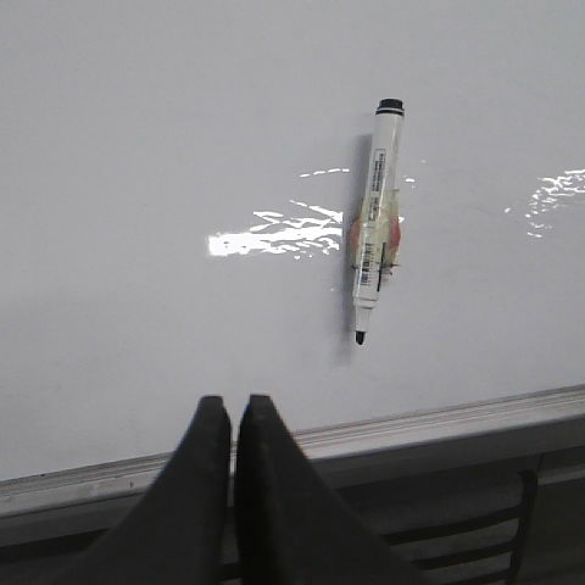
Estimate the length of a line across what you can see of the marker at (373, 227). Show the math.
True size ~ 13.6 cm
Edge pixels: (360, 344), (389, 98)
Apparent size = sqrt((389 - 360)**2 + (344 - 98)**2) = 248 px
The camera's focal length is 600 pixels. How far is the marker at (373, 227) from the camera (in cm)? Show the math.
Distance = focal length * true size / apparent size = 600 * 13.6 / 248 = 32.9 cm
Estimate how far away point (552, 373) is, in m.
0.367
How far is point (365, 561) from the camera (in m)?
0.066
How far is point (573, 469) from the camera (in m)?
0.457
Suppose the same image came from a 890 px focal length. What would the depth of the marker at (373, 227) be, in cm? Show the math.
Distance = focal length * true size / apparent size = 890 * 13.6 / 248 = 48.8 cm
